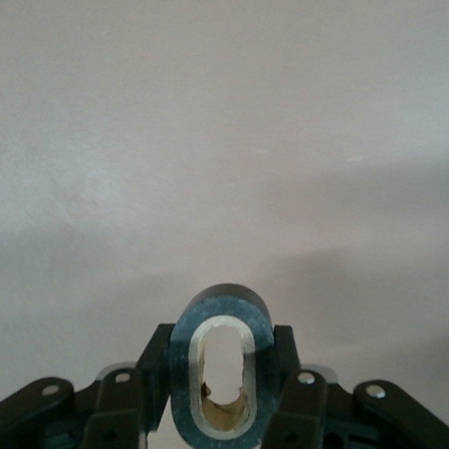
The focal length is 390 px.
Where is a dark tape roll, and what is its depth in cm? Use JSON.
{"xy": [210, 427], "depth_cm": 13.3}
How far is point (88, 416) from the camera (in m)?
0.105
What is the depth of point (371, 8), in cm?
23.6
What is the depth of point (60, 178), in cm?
25.0
